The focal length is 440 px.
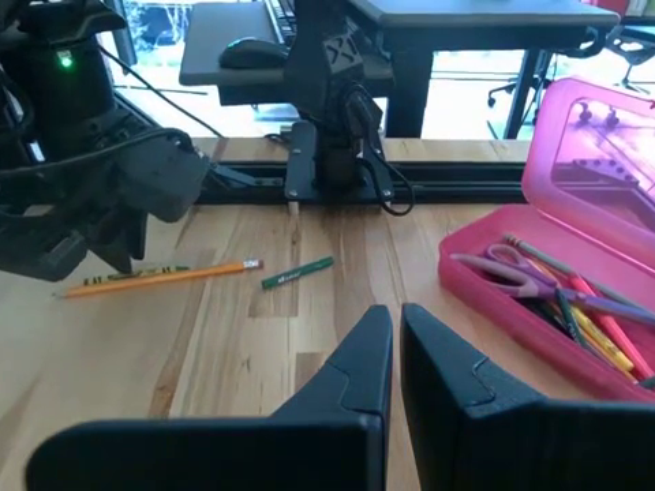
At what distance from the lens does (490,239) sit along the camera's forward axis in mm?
454

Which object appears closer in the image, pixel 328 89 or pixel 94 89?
pixel 94 89

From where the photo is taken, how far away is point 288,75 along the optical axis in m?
0.456

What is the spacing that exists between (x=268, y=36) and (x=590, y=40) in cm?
61.8

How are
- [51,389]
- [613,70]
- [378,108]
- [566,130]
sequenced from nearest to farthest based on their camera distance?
[51,389]
[566,130]
[378,108]
[613,70]

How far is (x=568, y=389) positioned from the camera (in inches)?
13.03

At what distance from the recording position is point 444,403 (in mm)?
63

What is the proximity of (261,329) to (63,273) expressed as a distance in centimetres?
15.2

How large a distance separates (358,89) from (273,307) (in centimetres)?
23.7

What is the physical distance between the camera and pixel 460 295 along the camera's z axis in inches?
15.90

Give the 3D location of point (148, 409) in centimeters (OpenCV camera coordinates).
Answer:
(-12.7, 11.7, 31.9)

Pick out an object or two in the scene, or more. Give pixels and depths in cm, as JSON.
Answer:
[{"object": "pencil", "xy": [165, 277], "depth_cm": 42.7}]

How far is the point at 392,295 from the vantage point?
0.412 meters

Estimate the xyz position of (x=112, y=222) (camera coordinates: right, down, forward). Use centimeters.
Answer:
(-16.4, -1.7, 34.6)

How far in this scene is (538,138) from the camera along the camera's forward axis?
0.424 metres

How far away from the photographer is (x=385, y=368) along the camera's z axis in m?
0.071

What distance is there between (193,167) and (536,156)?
32.5 centimetres

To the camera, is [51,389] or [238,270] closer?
[51,389]
